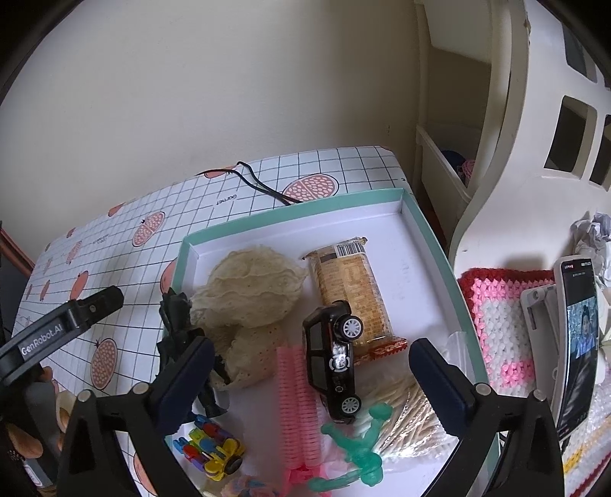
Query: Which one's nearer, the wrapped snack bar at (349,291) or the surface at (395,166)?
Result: The wrapped snack bar at (349,291)
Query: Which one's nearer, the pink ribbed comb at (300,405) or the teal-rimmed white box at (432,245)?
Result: The pink ribbed comb
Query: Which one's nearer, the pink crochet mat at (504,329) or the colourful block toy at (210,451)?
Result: The colourful block toy
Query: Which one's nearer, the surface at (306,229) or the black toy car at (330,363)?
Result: The black toy car at (330,363)
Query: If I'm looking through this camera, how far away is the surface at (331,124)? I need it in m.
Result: ~0.354 metres
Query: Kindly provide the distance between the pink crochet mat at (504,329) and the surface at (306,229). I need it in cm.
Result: ~21.6 centimetres
